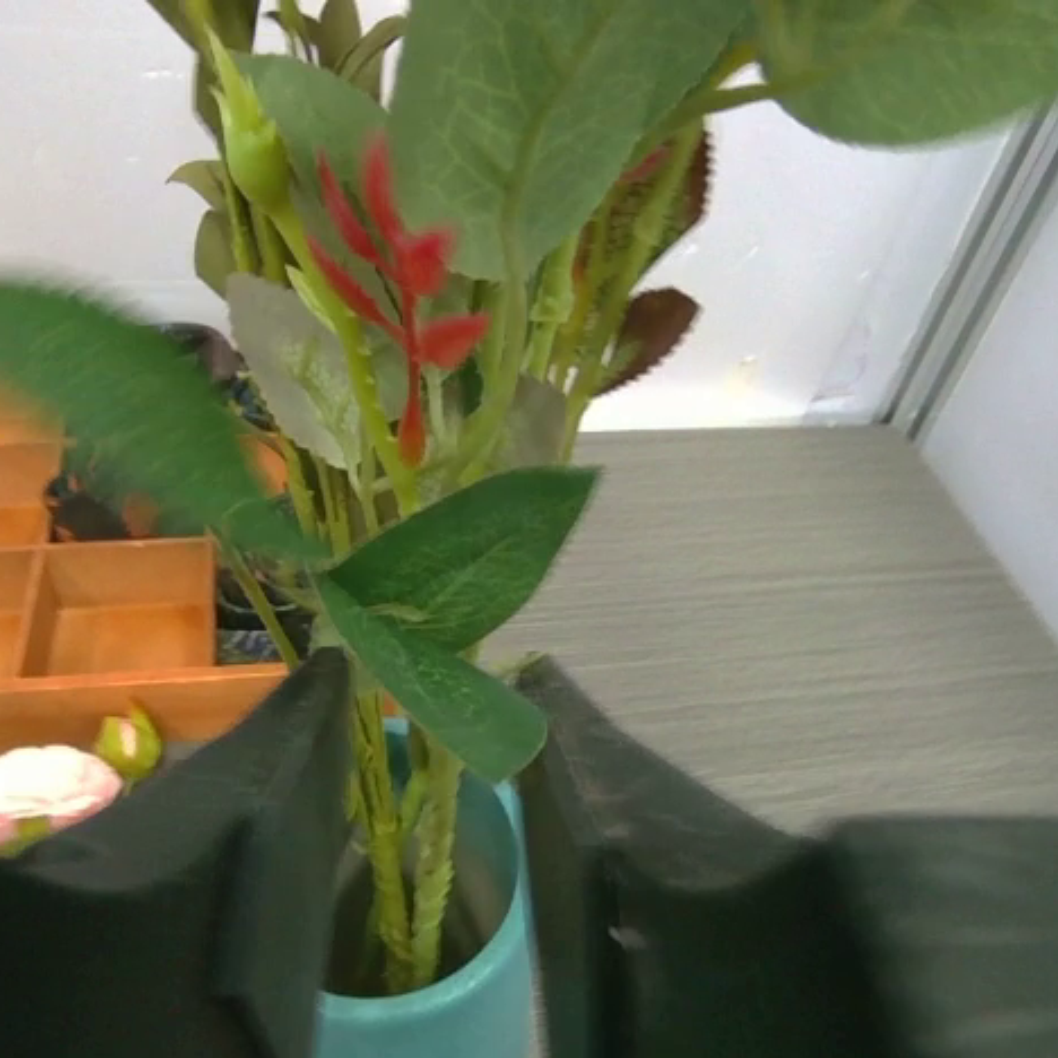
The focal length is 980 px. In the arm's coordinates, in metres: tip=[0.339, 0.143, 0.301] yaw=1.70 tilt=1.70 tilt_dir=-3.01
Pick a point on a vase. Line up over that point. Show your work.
Vase: pixel (439, 1034)
Where the gripper would land: (425, 673)
Offset right in the picture: about 0.006 m
Offset up in the picture: about -0.021 m
Picture right, in the arm's axes = (cos(yaw), sin(yaw)) = (cos(1.70), sin(1.70)) = (-0.129, 0.992)
Picture up, in the arm's axes = (-sin(yaw), cos(yaw)) = (-0.992, -0.129)
Move = offset right * picture right + offset up * picture up = 0.006 * (-0.129, 0.992) + (-0.021) * (-0.992, -0.129) = (0.020, 0.009) m
Target = tip + move = (0.339, 0.143) + (0.020, 0.009) = (0.359, 0.152) m
Distance to move = sqrt(0.020^2 + 0.009^2) = 0.022 m
Already lined up (within 0.02 m)? 0.022 >= 0.02, so no
